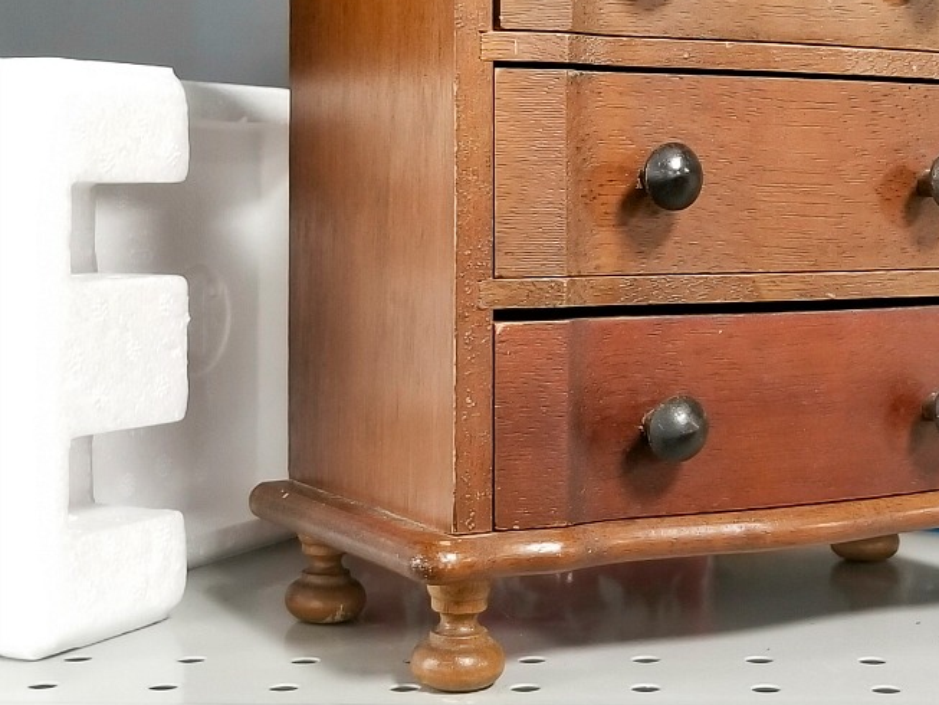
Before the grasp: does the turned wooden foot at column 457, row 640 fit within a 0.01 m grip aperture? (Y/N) N
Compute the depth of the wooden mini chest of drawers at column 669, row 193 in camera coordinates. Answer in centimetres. Around 68.5 cm
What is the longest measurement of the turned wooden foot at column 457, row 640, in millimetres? Around 30 mm
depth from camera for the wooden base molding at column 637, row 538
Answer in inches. Around 27.0 in
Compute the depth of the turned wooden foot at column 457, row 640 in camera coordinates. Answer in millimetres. Around 668 mm
